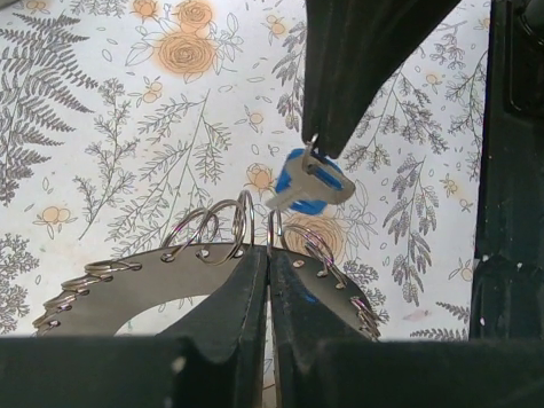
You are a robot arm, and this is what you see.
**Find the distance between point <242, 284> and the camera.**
around 4.3 in

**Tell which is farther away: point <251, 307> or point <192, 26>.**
point <192, 26>

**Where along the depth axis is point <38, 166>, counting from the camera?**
around 11.3 in

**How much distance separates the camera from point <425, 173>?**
around 12.6 in

